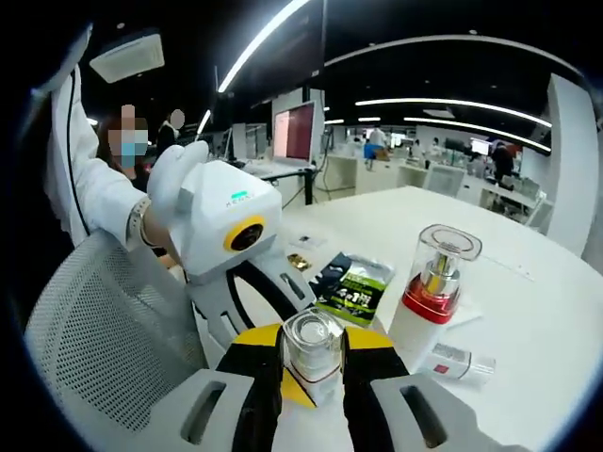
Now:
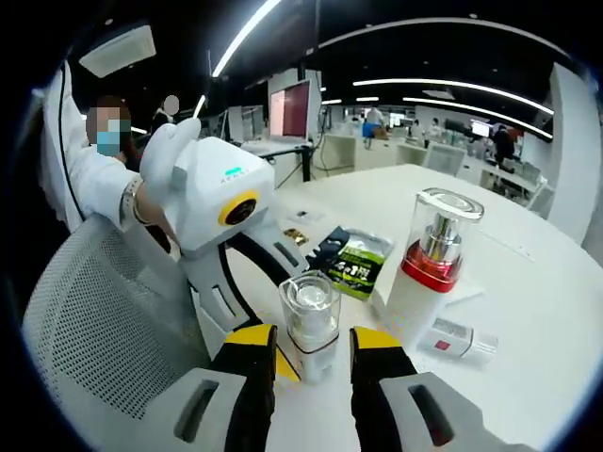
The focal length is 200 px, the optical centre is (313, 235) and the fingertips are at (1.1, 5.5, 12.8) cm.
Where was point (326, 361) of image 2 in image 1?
[329, 387]
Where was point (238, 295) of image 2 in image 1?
[248, 321]
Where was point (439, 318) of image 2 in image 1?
[439, 343]
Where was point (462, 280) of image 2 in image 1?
[461, 305]
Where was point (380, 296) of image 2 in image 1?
[380, 323]
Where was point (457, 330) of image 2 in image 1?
[455, 353]
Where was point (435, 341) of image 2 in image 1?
[434, 365]
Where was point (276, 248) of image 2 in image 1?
[282, 279]
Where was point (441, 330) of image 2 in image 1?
[440, 355]
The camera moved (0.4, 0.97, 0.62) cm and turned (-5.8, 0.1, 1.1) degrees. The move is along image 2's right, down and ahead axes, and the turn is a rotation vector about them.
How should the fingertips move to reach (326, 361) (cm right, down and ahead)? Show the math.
Same point in image 1: (329, 387)
Lens distortion: too large to triangulate
Depth ≈ 13.2 cm
Right of the camera ≈ 1.0 cm
Down from the camera ≈ 9.8 cm
Offset = (right, down, depth) - fingertips = (1.0, 9.8, 13.2) - (1.1, 5.5, 12.8) = (-0.1, 4.3, 0.4) cm
Would closing now pinch that exact spot? no
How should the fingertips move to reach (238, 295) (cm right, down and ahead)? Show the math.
Same point in image 1: (248, 321)
Lens distortion: too large to triangulate
Depth ≈ 13.7 cm
Right of the camera ≈ -5.6 cm
Down from the camera ≈ 4.5 cm
Offset = (right, down, depth) - fingertips = (-5.6, 4.5, 13.7) - (1.1, 5.5, 12.8) = (-6.7, -1.0, 0.9) cm
Would closing now pinch that exact spot? no
